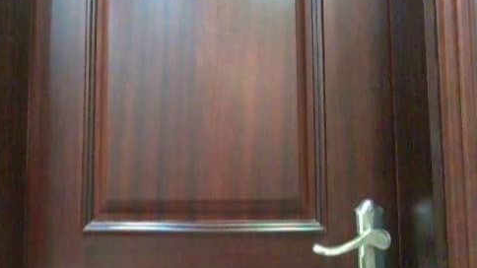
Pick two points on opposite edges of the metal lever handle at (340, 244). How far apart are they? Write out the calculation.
Actual size ~ 11.4 cm
Edge pixels: (313, 248), (391, 238)
Size in the image = sqrt((391 - 313)**2 + (248 - 238)**2) = 79 px
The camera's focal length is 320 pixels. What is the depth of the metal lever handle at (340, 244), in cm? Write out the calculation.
Distance = focal length * actual size / size in the image = 320 * 11.4 / 79 = 46.2 cm
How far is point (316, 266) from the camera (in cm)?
54.5
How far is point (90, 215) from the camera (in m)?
0.60
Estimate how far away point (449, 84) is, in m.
0.44
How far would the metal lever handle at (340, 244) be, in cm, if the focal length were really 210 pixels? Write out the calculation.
Distance = focal length * actual size / size in the image = 210 * 11.4 / 79 = 30.3 cm
